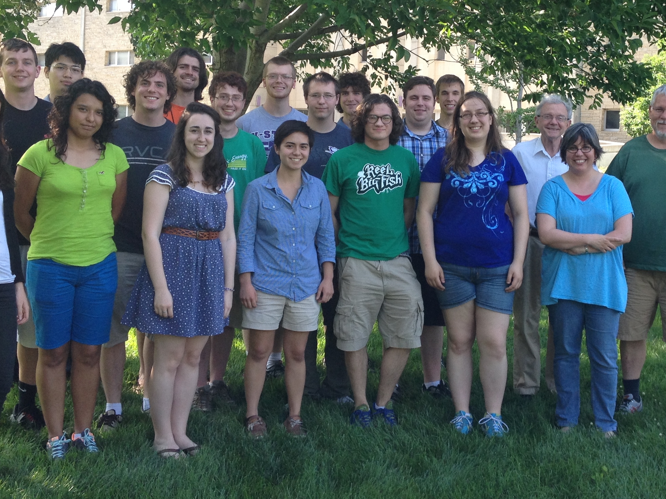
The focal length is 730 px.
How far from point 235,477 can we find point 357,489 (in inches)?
25.4

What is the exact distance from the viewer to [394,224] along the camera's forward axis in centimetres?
468

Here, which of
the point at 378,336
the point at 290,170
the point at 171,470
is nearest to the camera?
the point at 171,470

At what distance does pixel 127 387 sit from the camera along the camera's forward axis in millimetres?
5322

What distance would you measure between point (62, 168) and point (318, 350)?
135 inches

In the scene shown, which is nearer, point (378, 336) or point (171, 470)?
point (171, 470)

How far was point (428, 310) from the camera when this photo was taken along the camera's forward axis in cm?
517

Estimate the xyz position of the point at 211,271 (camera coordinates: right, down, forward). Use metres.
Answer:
(-0.68, 0.12, 4.03)

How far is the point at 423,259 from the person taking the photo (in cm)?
501

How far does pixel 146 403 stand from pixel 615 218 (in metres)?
3.22

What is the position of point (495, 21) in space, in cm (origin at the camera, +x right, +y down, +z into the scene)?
(180, -252, 808)

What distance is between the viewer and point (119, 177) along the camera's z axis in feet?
13.2

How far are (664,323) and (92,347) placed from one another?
12.1 feet

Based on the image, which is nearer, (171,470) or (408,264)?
(171,470)

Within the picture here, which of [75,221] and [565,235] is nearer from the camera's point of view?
[75,221]

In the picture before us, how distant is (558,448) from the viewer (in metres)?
4.29

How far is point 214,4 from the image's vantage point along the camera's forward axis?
22.4 feet

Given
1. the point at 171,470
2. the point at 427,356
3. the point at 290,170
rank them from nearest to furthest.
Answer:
the point at 171,470
the point at 290,170
the point at 427,356

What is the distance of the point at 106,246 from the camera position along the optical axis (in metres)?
3.92

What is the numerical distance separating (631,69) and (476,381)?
5.24 m

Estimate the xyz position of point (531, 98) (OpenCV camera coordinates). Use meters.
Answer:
(2.29, -1.75, 8.47)

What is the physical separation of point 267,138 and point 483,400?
7.96 feet

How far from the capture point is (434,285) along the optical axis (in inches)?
181
